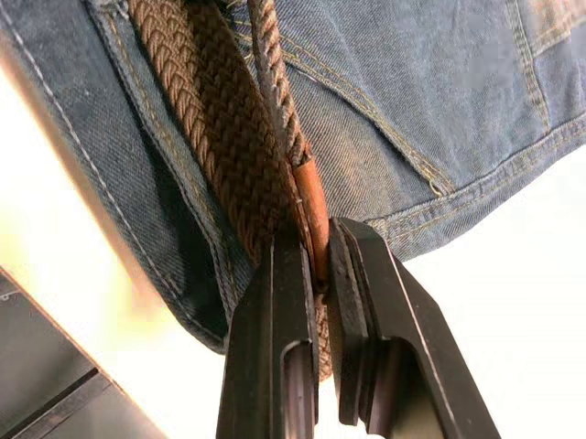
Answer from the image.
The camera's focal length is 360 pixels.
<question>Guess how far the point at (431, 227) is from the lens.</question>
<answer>about 17.8 cm</answer>
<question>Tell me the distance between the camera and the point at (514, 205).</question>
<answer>about 22.4 cm</answer>
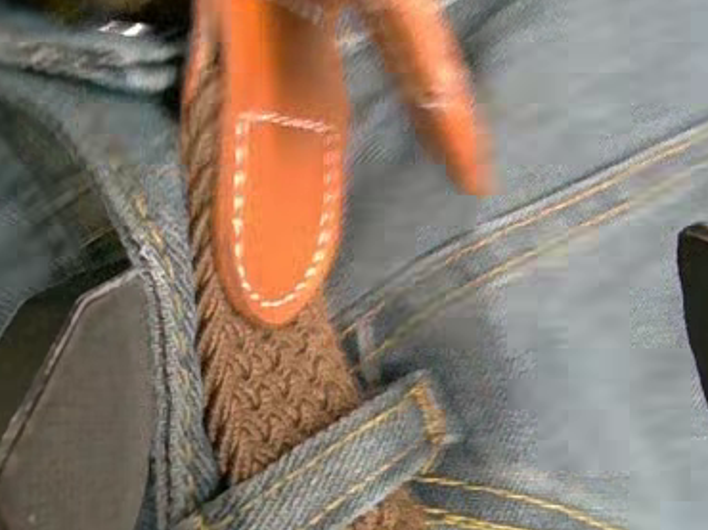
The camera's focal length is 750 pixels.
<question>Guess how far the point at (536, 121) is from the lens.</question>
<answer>about 16.0 cm</answer>
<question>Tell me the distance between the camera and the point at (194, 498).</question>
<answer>about 10.0 cm</answer>
